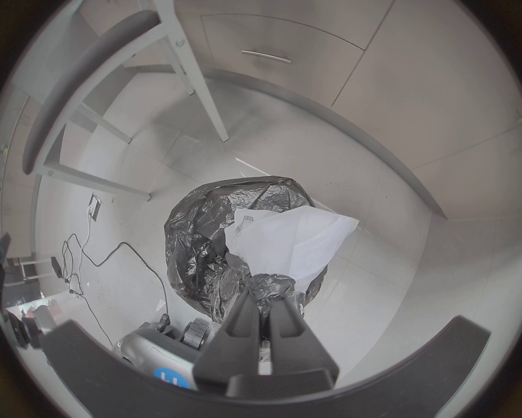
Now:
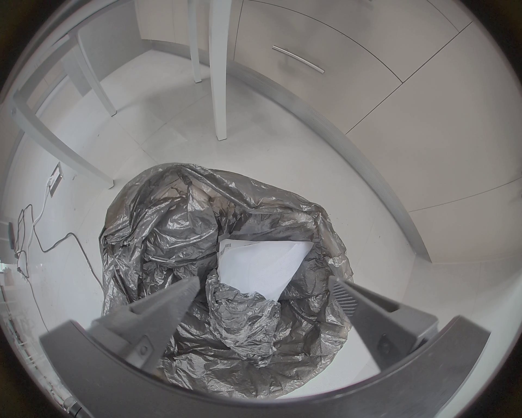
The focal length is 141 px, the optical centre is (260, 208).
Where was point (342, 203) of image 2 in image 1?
[342, 170]
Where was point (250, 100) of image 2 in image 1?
[241, 97]
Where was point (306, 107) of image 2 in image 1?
[290, 92]
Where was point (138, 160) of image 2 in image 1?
[165, 173]
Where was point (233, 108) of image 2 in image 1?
[228, 109]
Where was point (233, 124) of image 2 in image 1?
[232, 124]
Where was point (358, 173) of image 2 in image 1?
[355, 139]
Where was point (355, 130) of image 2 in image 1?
[337, 103]
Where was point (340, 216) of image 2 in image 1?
[342, 183]
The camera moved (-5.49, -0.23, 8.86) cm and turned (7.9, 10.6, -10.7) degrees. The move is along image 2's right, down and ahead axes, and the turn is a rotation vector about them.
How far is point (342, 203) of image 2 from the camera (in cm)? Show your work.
Same point in image 1: (342, 170)
Lens distortion: too large to triangulate
Estimated depth ≈ 44.4 cm
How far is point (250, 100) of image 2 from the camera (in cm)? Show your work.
Same point in image 1: (241, 97)
Lens distortion: too large to triangulate
Estimated depth ≈ 45.3 cm
